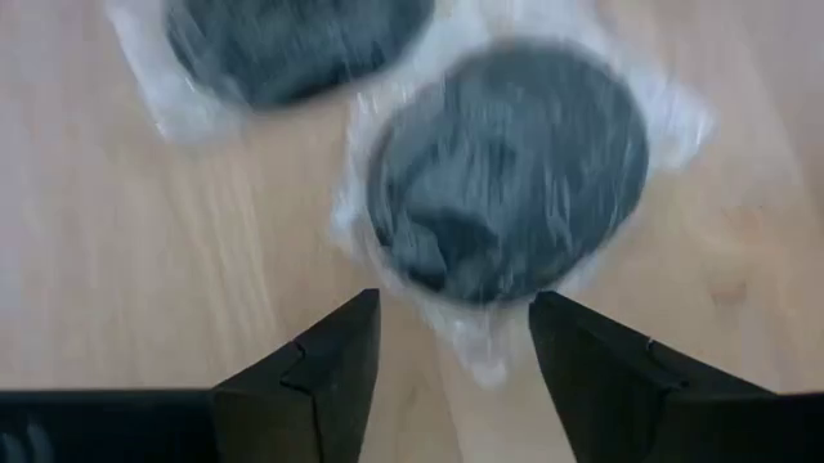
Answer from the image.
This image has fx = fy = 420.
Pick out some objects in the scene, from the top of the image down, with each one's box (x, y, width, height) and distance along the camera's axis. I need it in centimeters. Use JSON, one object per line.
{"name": "dark round plastic-wrapped disc", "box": [167, 0, 267, 109], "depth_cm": 14.8}
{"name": "dark round plastic-wrapped disc", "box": [367, 42, 282, 262], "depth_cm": 13.7}

